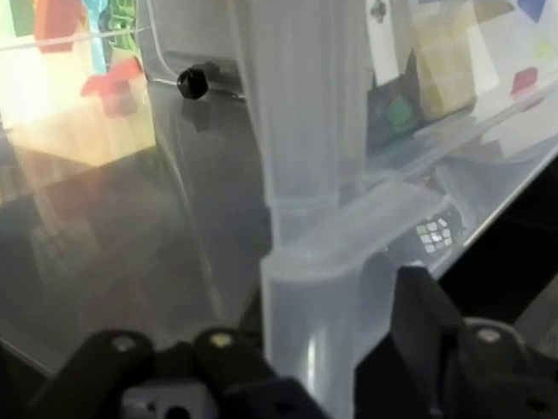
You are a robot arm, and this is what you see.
Give me the direct distance from pixel (445, 44) to pixel (537, 203).
A) 17.7 centimeters B) 39.0 centimeters C) 188.4 centimeters D) 85.7 centimeters
A) 17.7 centimeters
Give me the direct distance from pixel (14, 407) to pixel (129, 402).
2.0 centimeters
Give me the direct distance from pixel (464, 110) to pixel (539, 386).
A) 28.2 centimeters B) 8.0 centimeters C) 15.0 centimeters
C) 15.0 centimeters
Ranking pixel (129, 402) and pixel (464, 110) by distance from the camera, which comes out farther?
A) pixel (464, 110) B) pixel (129, 402)
A) pixel (464, 110)
Okay, pixel (537, 203) versus pixel (225, 374): which one's closer to the camera?
A) pixel (537, 203) B) pixel (225, 374)
B) pixel (225, 374)
Is pixel (445, 44) more than 56 centimeters from where the picture was taken?
A) Yes B) No
B) No
How far is pixel (539, 386) from me, looking through this camera?
A) 11.3 centimeters B) 24.4 centimeters
A) 11.3 centimeters
What's the camera's distance to pixel (14, 407)?
A) 10.3 centimeters B) 6.3 centimeters
A) 10.3 centimeters
